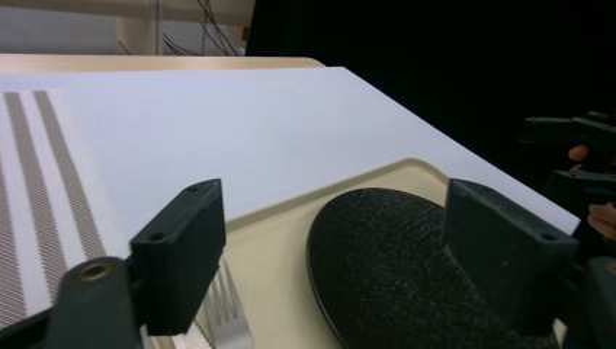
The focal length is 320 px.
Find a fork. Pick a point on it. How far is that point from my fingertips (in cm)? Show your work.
Where the fingertips would meet: at (334, 195), depth ≈ 11.4 cm
Fork: at (230, 330), depth ≈ 20.3 cm
Forward = object depth − fingertip depth = 20.3 − 11.4 = 8.9 cm
Right of the fingertips ≈ -6.0 cm
Down from the fingertips ≈ 9.3 cm
Total distance = √(forward² + right² + down²) = √(8.9² + (-6.0)² + 9.3²) = 14.2 cm
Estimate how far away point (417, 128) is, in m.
0.559
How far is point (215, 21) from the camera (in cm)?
169.5
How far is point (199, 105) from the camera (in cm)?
40.5
